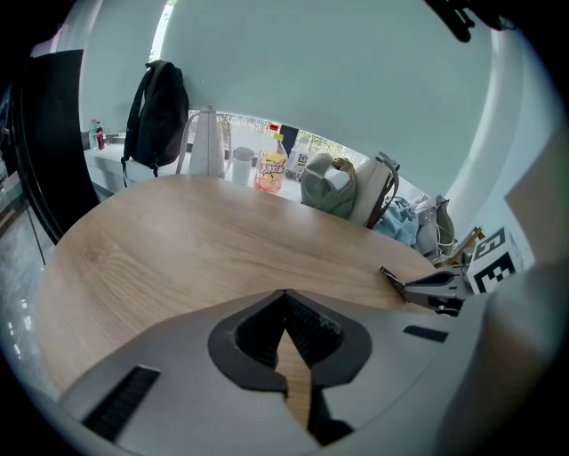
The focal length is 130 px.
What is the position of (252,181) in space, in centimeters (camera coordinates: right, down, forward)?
(-11.0, -17.0, 47.2)

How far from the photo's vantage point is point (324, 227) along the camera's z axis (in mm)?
305

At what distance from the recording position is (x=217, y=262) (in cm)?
17.7

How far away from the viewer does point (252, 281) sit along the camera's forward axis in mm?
172

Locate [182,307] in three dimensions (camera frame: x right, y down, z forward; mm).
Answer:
(-116, 93, 120)

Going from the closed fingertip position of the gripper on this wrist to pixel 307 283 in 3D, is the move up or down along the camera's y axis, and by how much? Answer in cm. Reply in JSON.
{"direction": "down", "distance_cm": 3.0}

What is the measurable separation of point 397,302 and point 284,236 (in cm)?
26.4

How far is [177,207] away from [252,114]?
1.519 ft

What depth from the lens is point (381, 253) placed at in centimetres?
29.3

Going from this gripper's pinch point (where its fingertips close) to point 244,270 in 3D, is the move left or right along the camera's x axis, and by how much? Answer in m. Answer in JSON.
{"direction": "left", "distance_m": 0.063}

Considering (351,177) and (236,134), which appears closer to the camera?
(351,177)

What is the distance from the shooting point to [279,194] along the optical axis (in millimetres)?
473

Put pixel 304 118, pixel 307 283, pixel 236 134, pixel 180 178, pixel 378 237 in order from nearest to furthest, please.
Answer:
1. pixel 307 283
2. pixel 180 178
3. pixel 378 237
4. pixel 304 118
5. pixel 236 134

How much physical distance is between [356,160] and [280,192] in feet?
1.10

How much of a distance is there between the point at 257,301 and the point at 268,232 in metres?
0.17

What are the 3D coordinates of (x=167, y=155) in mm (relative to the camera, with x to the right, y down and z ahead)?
(-483, -303, 420)

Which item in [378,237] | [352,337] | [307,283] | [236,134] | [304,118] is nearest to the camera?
[352,337]

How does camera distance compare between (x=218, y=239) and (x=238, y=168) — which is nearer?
(x=218, y=239)

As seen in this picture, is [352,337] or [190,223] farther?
[190,223]

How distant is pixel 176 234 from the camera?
0.19 m

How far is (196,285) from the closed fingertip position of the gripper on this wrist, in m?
0.12

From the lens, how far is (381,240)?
0.34 metres

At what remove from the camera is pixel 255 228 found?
0.25m

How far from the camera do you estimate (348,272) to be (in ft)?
0.74

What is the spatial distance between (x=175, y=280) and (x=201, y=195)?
0.660 ft

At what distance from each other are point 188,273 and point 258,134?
0.57 meters

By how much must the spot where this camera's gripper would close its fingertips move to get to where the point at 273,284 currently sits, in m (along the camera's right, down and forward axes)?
(-0.021, 0.025, 0.067)
